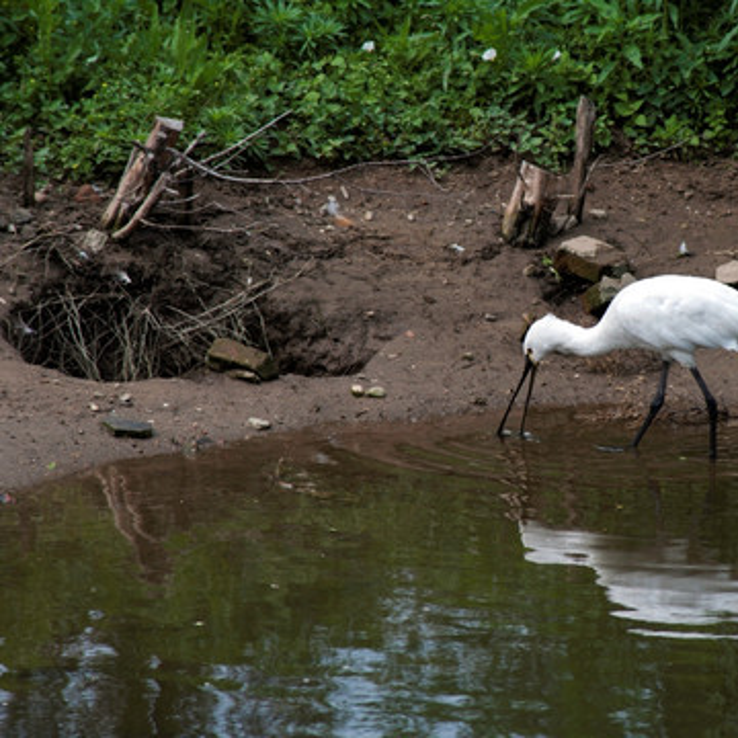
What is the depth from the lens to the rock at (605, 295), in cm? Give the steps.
Edge pixels: (628, 272), (587, 313)
Physical size parallel to the image plane ≈ 38.2 cm
Size in pixels = √((628 - 587)² + (313 - 272)²) = 58 px
Focal length ≈ 2800 px
Distance = focal length × physical size / size in pixels = 2800 × 38.2 / 58 = 1844.1 cm
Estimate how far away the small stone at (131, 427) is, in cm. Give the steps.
Edge pixels: (101, 422), (154, 432)
Physical size parallel to the image plane ≈ 29.2 cm
Size in pixels = √((154 - 101)² + (432 - 422)²) = 54 px
Distance = focal length × physical size / size in pixels = 2800 × 29.2 / 54 = 1514.1 cm
